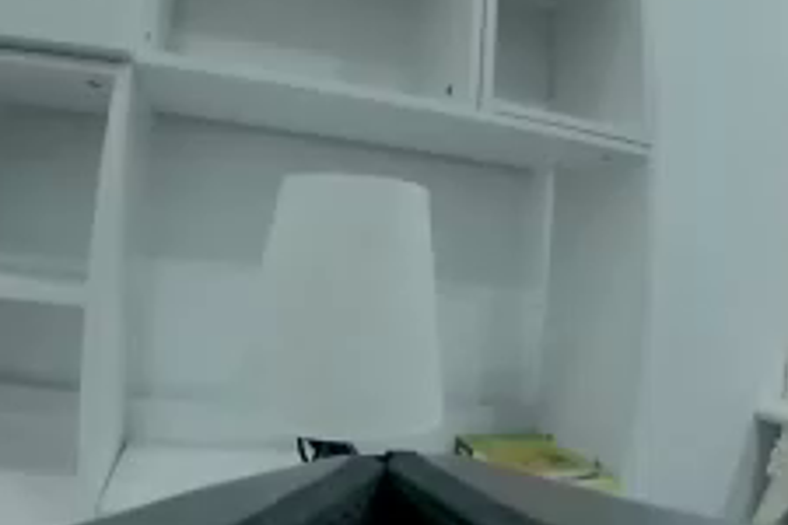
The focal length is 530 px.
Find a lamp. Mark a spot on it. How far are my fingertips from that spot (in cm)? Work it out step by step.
Where the fingertips would meet: at (423, 460), depth ~ 11.0 cm
Lamp: at (355, 358), depth ~ 33.8 cm
Ahead = object depth - fingertip depth = 33.8 - 11.0 = 22.8 cm
Right of the fingertips ~ -2.9 cm
Down from the fingertips ~ 3.9 cm
Straight-line distance = sqrt(ahead**2 + right**2 + down**2) = sqrt(22.8**2 + (-2.9)**2 + 3.9**2) = 23.3 cm
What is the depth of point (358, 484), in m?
0.099
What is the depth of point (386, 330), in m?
0.346
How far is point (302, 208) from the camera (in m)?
0.361
